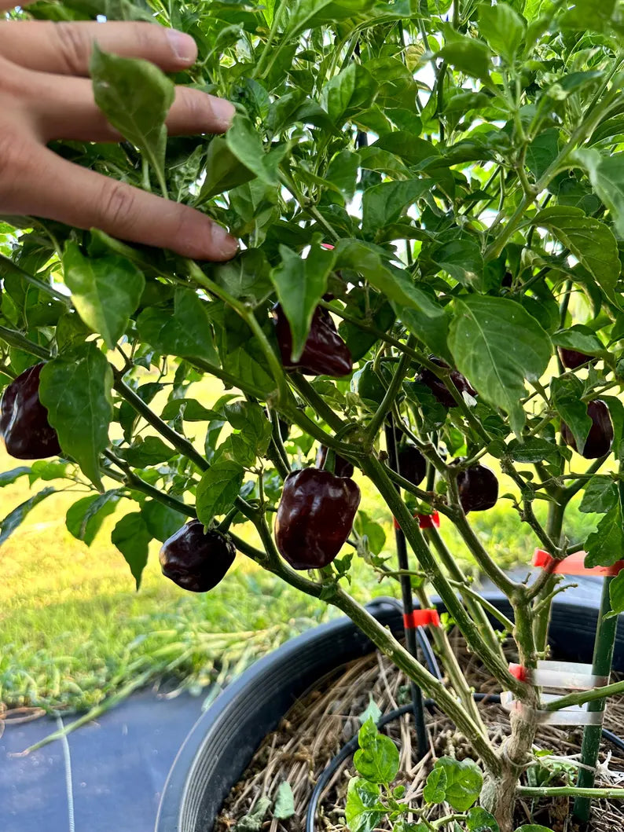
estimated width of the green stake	1.1cm
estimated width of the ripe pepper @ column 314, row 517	3.8cm
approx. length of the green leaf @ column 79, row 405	5.6cm
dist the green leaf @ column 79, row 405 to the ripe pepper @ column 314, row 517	15.9cm
